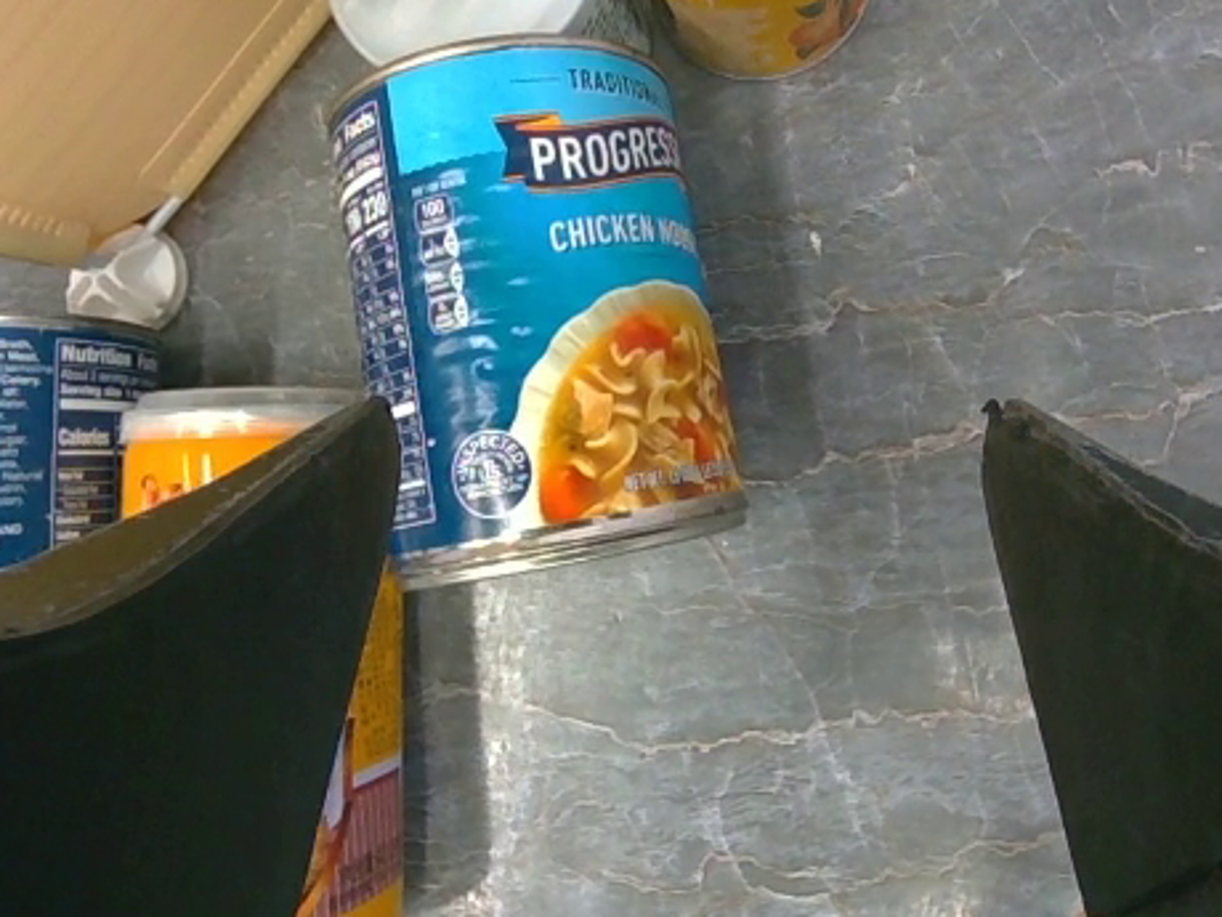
A gripper sweeps horizontally across the image from the right edge to the left edge. Which does it pass first, the orange can at (187, 437) or the blue soup can at (543, 357)? The blue soup can
Of the blue soup can at (543, 357) and the orange can at (187, 437), how many sit further right in the photo than the orange can at (187, 437): one or none? One
